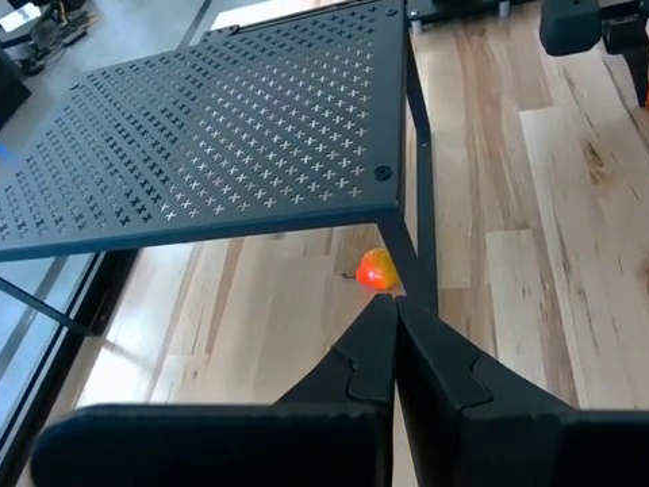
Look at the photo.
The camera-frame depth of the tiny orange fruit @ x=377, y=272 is 33.0 centimetres.
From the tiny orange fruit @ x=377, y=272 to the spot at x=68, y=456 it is 29.9 centimetres.
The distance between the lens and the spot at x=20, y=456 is 36.3 centimetres.
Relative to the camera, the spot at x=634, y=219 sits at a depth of 31.0 centimetres.
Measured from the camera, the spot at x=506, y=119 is 41.3 centimetres away.
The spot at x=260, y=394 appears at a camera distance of 33.0 centimetres.
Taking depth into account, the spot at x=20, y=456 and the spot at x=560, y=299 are 43.3 centimetres apart.
